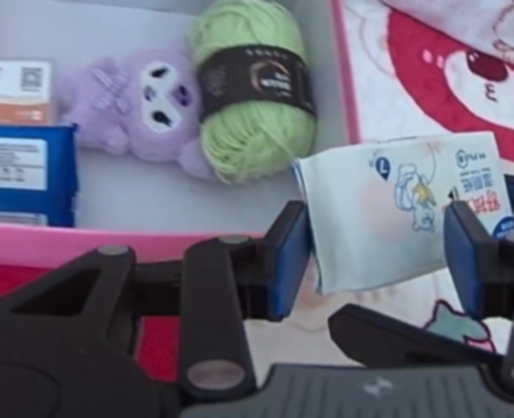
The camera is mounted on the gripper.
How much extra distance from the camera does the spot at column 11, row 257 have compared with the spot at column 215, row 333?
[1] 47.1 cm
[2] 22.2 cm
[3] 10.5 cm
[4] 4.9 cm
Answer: 2
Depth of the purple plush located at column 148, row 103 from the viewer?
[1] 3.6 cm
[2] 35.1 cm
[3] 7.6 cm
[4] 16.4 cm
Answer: 2
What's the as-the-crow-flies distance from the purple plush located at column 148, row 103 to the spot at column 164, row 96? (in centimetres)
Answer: 1.2 cm
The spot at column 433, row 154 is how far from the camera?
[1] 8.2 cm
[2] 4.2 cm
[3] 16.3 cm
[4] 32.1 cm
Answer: 3
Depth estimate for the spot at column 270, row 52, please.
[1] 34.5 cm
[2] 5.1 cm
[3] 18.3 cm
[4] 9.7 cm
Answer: 1
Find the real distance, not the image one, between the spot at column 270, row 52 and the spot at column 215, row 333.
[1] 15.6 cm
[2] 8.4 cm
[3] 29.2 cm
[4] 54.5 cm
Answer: 3
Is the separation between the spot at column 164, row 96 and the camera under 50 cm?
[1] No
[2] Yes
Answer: 2
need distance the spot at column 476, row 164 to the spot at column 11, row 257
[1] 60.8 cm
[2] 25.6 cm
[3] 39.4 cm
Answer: 2
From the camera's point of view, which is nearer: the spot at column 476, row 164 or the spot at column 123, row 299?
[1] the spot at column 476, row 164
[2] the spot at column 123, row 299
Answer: 2
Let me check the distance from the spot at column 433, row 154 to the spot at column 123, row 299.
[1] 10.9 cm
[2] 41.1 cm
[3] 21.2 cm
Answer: 1
